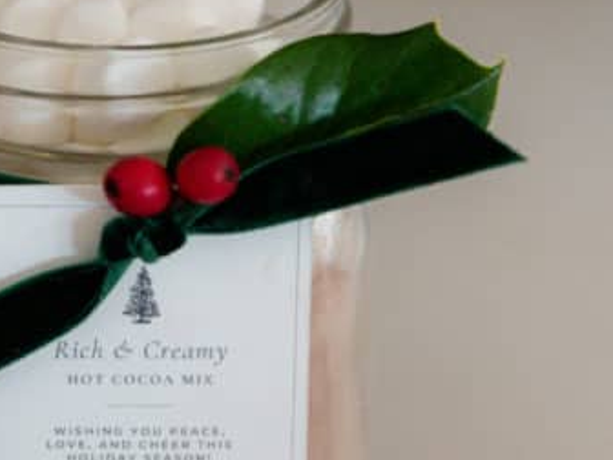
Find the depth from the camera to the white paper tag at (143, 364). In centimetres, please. About 54.2cm
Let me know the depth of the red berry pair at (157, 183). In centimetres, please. About 52.0cm
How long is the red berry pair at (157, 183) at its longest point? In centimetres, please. About 2.1cm
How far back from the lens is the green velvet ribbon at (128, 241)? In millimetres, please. About 526mm
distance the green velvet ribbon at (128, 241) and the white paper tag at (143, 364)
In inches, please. About 1.0in
